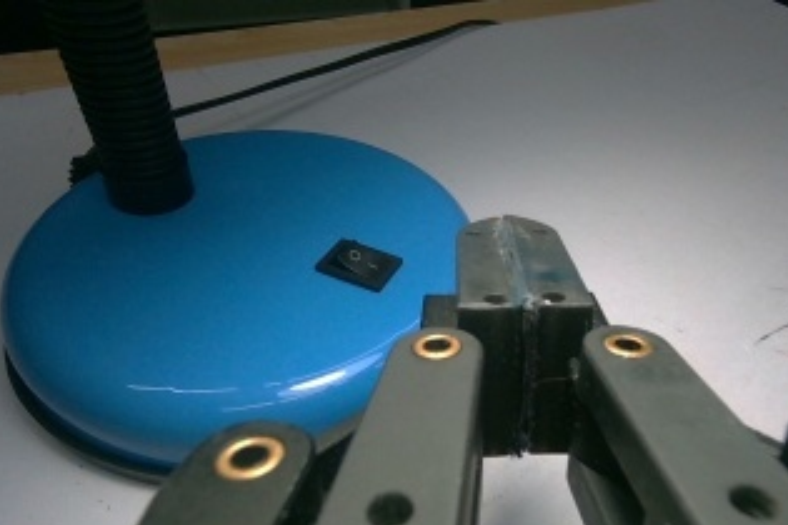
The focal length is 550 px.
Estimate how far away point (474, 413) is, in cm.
6.4
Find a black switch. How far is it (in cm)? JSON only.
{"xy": [356, 263], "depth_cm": 16.1}
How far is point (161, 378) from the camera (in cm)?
12.9
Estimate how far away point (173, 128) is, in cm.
16.2
